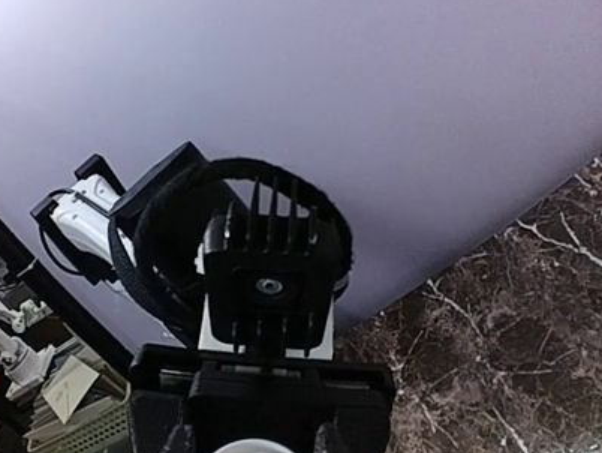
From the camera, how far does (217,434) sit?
17.2 centimetres

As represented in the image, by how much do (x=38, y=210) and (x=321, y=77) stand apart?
1.267 feet

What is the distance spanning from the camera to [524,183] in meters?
0.748

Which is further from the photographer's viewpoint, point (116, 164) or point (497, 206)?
point (497, 206)

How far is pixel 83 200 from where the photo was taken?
43.7 centimetres

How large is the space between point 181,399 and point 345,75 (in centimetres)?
55.5

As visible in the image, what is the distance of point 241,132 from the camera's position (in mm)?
664

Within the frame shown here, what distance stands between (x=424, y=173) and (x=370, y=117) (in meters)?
0.117

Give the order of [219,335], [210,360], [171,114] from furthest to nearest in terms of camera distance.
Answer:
[171,114] → [210,360] → [219,335]

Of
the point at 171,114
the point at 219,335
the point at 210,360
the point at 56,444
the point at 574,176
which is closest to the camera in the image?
the point at 219,335

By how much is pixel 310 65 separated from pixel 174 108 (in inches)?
7.31

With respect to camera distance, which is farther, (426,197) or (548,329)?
(426,197)

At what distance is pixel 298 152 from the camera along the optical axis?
686 mm

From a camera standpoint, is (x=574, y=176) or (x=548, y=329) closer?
(x=548, y=329)

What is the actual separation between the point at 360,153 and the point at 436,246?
0.198m

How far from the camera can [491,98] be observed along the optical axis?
0.686 metres

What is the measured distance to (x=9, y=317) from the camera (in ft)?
3.788

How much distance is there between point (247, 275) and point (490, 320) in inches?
21.81

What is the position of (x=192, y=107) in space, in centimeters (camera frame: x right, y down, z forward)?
(-14.0, -15.4, 64.1)

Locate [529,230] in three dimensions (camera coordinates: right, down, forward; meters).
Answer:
(0.330, 0.010, 0.694)

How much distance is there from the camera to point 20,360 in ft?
3.966

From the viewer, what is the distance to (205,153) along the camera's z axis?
26.37 inches

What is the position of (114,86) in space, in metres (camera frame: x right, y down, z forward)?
(-0.240, -0.180, 0.616)
